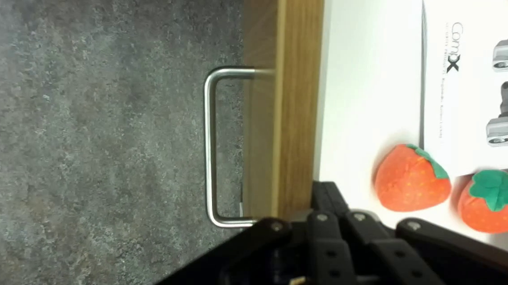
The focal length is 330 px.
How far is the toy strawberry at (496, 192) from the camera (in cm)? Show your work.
Actual size ~ 5.6 cm
Edges: (496, 170), (496, 233)
Apparent size = 233 - 170 = 63 px
Distance from the camera = focal length * actual size / apparent size = 330 * 5.6 / 63 = 29.3 cm
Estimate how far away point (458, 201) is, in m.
0.31
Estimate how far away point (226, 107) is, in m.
0.97
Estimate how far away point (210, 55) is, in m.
0.94
